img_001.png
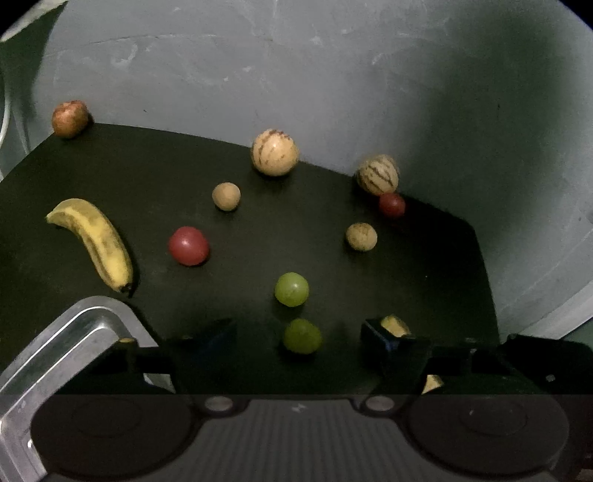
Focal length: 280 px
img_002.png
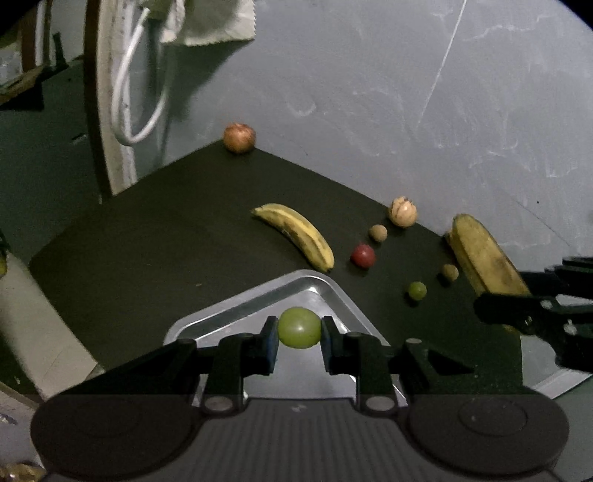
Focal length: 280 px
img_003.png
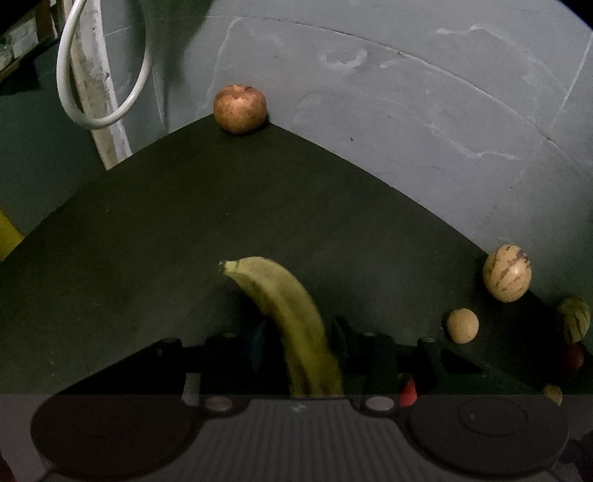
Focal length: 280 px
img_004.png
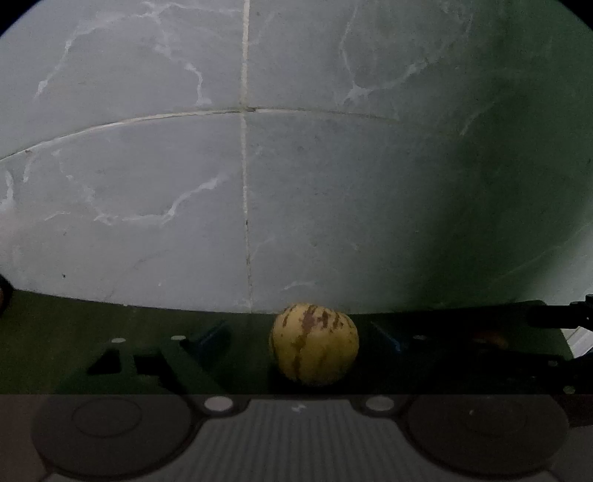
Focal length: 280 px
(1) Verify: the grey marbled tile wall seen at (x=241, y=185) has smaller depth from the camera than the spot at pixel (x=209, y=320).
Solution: Yes.
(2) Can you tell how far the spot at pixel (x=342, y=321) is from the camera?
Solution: Approximately 0.143 m.
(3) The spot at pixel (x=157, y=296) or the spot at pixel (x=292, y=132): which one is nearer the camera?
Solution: The spot at pixel (x=292, y=132).
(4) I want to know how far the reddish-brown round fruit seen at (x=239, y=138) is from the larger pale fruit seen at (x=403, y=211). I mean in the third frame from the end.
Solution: Approximately 0.327 m.
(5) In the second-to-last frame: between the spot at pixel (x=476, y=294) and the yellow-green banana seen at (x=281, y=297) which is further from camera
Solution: The spot at pixel (x=476, y=294).
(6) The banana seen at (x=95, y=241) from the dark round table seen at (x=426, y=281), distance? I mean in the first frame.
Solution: Approximately 0.304 m.
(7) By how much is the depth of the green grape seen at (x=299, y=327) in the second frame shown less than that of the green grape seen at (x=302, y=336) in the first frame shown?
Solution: 0.026 m.
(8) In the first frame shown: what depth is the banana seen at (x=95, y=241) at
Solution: Approximately 0.169 m.
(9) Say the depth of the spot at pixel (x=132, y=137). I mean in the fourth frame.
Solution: Approximately 0.110 m.
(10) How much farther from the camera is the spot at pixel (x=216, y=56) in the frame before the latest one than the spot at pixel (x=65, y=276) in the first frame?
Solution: 0.123 m.
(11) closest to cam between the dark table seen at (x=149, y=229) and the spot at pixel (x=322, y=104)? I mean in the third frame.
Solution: The dark table seen at (x=149, y=229).
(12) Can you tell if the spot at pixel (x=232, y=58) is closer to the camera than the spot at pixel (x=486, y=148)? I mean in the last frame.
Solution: Yes.
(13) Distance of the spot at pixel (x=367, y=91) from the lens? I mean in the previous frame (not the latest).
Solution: Approximately 0.230 m.
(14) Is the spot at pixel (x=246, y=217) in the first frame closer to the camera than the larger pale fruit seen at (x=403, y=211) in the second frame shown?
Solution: Yes.
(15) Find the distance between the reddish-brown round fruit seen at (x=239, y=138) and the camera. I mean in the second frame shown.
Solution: Approximately 0.478 m.
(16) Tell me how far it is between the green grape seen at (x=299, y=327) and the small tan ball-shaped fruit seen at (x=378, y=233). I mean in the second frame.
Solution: Approximately 0.289 m.
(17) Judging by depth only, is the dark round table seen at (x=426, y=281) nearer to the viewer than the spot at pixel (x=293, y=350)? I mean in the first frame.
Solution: No.
